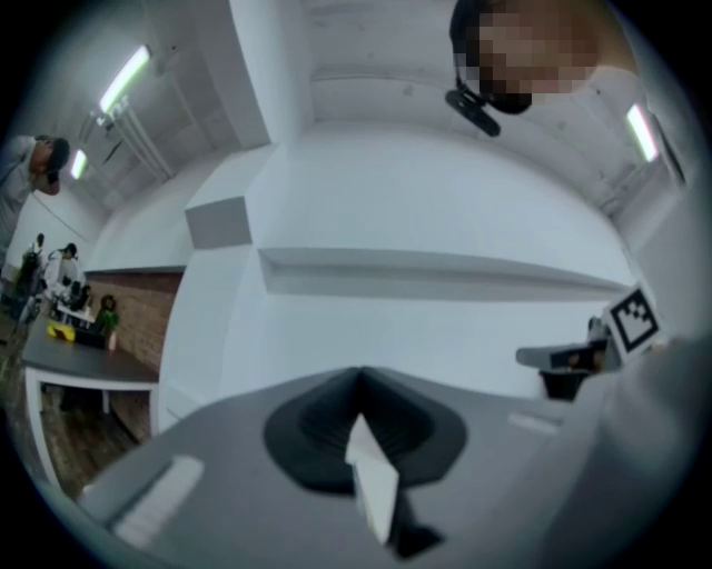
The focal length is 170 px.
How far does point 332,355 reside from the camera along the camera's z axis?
0.630 m

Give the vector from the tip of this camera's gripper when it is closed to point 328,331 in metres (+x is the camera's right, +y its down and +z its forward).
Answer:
(-0.128, 0.140, 0.557)

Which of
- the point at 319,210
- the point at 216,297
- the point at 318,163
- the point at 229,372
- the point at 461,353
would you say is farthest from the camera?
the point at 318,163

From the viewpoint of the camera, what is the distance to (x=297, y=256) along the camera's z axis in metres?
0.703

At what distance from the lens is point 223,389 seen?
0.415 meters

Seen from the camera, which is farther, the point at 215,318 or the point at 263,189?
the point at 263,189

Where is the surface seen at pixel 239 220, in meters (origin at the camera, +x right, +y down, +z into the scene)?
(-0.487, -0.265, 0.582)

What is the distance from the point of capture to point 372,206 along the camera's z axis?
728 mm

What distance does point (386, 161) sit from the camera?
901mm

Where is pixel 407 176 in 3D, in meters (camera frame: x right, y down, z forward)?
(0.282, -0.620, 0.837)

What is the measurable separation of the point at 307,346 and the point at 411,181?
38.21 inches

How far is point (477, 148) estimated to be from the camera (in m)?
1.113

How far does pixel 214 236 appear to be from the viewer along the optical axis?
61.3 centimetres

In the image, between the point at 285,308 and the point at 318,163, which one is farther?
the point at 318,163

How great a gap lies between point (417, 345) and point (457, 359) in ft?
0.622

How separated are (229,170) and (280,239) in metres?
0.534

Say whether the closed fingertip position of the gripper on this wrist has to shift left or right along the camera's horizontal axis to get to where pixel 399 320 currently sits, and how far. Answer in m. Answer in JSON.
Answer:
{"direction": "right", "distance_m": 0.167}

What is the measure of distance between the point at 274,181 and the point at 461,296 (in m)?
1.076

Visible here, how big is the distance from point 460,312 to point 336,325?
55.2 cm

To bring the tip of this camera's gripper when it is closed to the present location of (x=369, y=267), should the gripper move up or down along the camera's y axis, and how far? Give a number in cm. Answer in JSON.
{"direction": "up", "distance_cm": 13.5}

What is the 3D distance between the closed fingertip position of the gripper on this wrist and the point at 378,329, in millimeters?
579

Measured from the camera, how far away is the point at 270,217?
28.11 inches

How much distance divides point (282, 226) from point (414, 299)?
674 mm

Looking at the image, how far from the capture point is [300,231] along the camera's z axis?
67.2cm

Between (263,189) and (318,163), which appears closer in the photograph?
(263,189)

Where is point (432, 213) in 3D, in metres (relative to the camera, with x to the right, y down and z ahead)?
(0.346, -0.331, 0.711)

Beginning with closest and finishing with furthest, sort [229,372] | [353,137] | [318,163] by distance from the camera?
[229,372]
[318,163]
[353,137]
